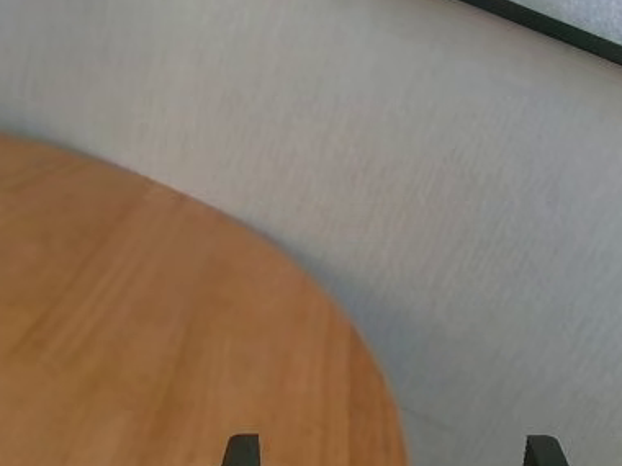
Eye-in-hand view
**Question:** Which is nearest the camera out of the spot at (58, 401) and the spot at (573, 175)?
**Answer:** the spot at (58, 401)

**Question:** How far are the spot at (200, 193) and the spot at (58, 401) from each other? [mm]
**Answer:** 296 mm

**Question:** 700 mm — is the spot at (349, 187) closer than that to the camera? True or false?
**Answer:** true

